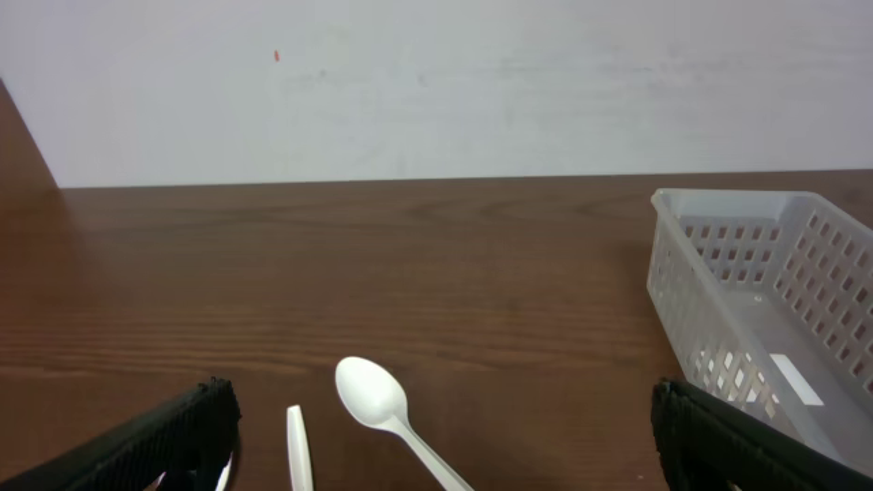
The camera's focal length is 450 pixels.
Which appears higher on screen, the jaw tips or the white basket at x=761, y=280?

the white basket at x=761, y=280

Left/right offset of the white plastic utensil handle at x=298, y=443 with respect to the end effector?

8.7cm to the left

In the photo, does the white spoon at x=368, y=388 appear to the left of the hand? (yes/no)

yes

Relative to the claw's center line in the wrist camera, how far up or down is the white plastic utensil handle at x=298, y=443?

15.5cm down

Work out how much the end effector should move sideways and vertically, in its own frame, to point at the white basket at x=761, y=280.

26.6cm to the right, 11.3cm down

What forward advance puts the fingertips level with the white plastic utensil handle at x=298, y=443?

11.8cm

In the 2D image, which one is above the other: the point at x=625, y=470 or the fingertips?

the fingertips

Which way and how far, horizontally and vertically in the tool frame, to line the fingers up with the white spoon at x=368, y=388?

4.8cm to the left, 14.5cm down

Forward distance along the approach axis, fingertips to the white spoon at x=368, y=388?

15.6cm

